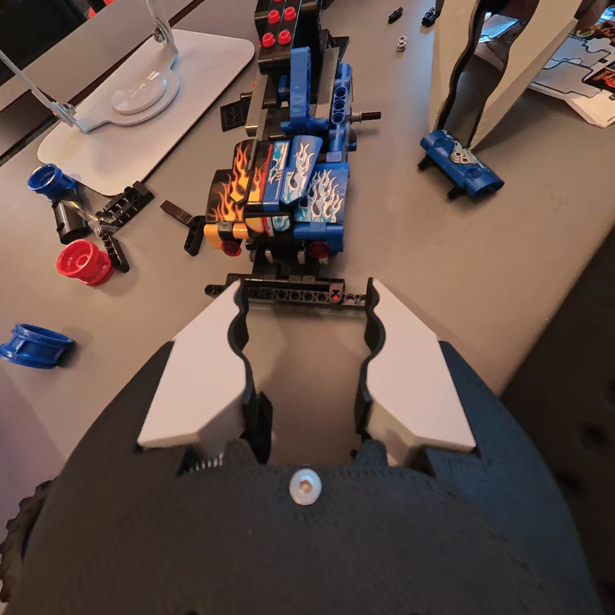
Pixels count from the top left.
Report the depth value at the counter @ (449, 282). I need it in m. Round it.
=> 0.15
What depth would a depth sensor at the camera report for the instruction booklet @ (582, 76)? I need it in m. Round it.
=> 0.18
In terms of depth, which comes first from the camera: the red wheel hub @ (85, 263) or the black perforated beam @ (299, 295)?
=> black perforated beam
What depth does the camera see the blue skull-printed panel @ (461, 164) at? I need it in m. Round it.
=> 0.16
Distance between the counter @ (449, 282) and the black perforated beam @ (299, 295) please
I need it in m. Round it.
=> 0.09
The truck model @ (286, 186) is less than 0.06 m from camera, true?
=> no
